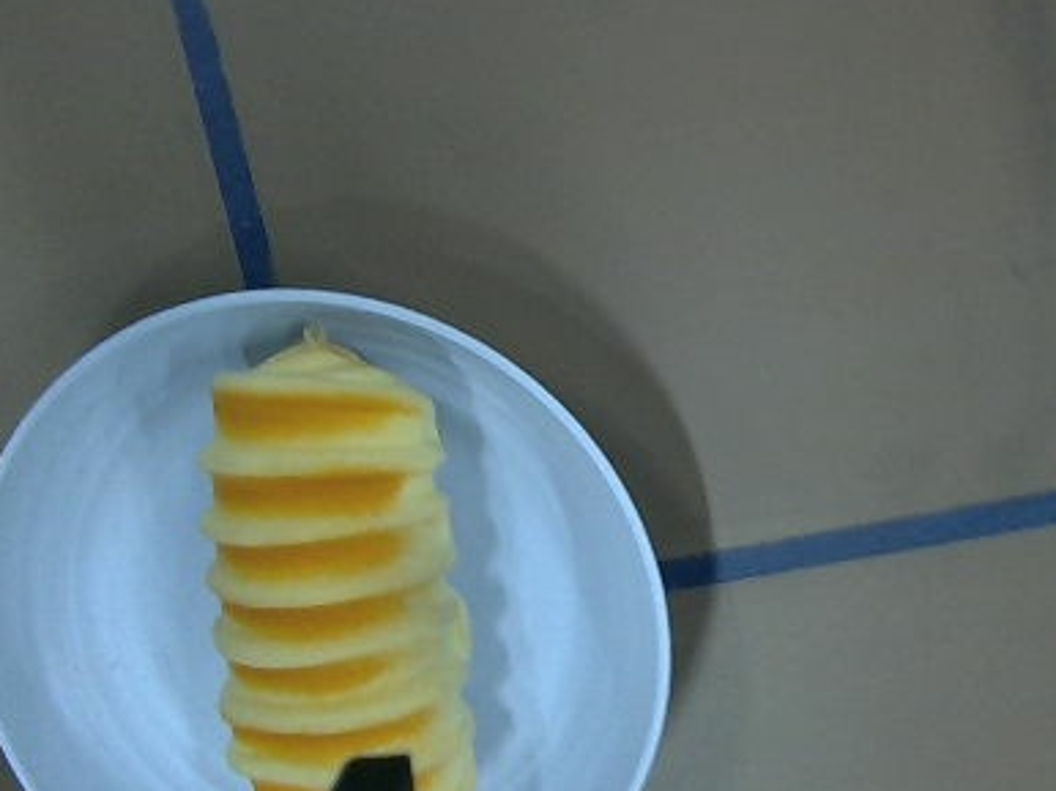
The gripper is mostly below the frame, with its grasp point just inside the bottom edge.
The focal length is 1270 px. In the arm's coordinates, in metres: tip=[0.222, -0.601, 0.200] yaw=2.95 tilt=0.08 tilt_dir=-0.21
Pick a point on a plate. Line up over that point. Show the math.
Plate: pixel (88, 606)
Going straight down, the gripper lands at: (804, 447)
Gap right in the picture ≈ -0.212 m
Gap up in the picture ≈ -0.046 m
Picture right, in the arm's axes = (cos(yaw), sin(yaw)) = (cos(2.95), sin(2.95)) = (-0.982, 0.190)
Picture up, in the arm's axes = (-sin(yaw), cos(yaw)) = (-0.190, -0.982)
Move = gap right × picture right + gap up × picture up = -0.212 × (-0.982, 0.190) + (-0.046) × (-0.190, -0.982) = (0.217, 0.005) m
New position = tip + move = (0.222, -0.601) + (0.217, 0.005) = (0.439, -0.596) m
Length of the move = √(0.217² + 0.005²) = 0.217 m
Lined up before moving (within 0.02 m)? 0.217 ≥ 0.02, so no
